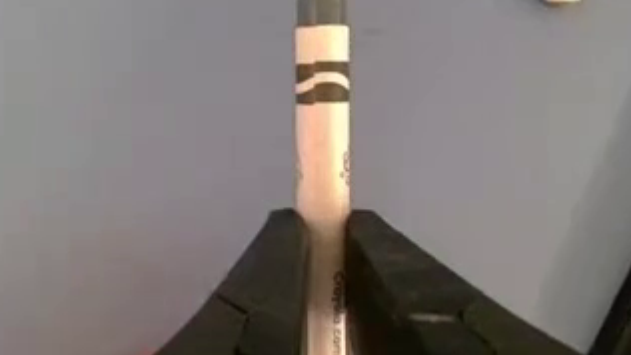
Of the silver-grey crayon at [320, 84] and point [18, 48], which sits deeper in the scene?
It's point [18, 48].
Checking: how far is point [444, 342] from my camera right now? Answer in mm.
Point [444, 342] sits about 67 mm away.
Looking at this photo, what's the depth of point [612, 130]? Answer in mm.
Roughly 195 mm from the viewpoint.
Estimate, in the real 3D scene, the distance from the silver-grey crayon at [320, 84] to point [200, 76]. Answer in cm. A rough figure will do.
Just about 8 cm.
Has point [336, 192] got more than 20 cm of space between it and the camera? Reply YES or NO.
NO
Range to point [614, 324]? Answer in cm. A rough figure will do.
About 22 cm from the camera.
